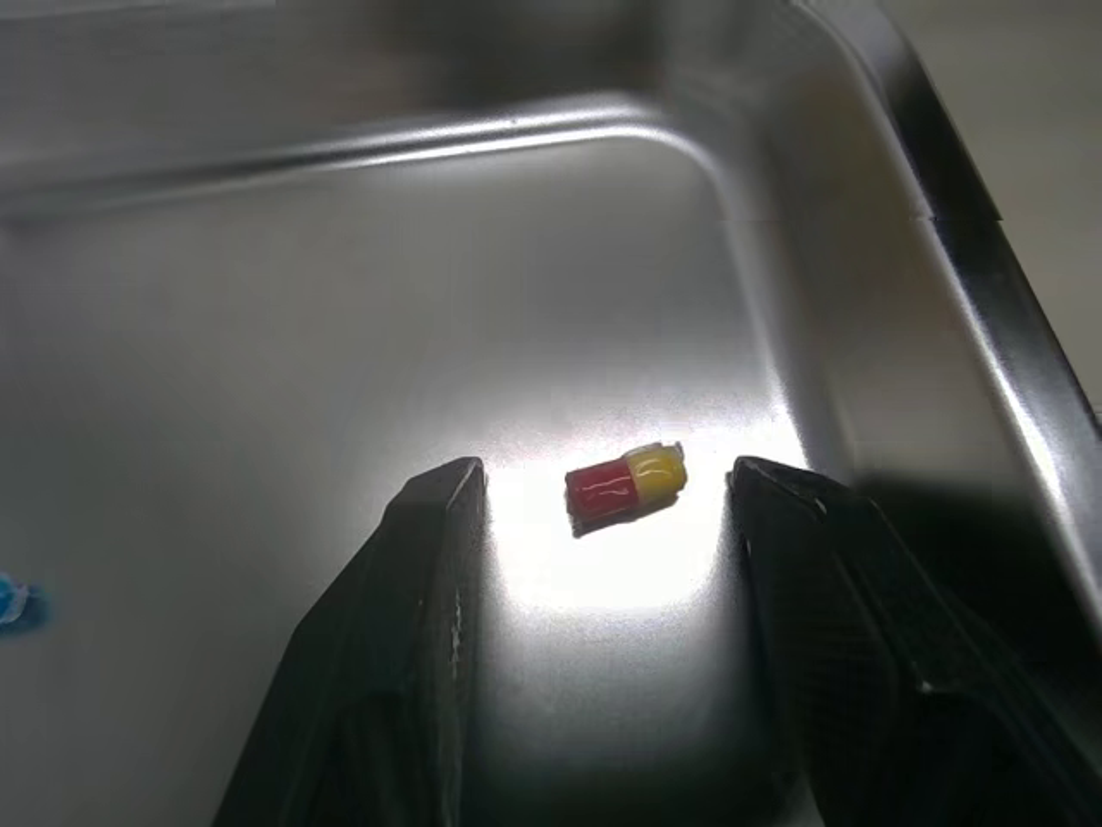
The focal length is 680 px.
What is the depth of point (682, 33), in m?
0.12
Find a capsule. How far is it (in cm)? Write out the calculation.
Pixel: (625, 486)
Edge pixels: (568, 505), (684, 466)
Size in the image = sqrt((684 - 568)**2 + (505 - 466)**2) = 122 px
Physical size ~ 1.8 cm
Depth = focal length * physical size / size in the image = 680 * 1.8 / 122 = 10.0 cm
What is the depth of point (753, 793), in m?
0.09
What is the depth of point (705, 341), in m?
0.11
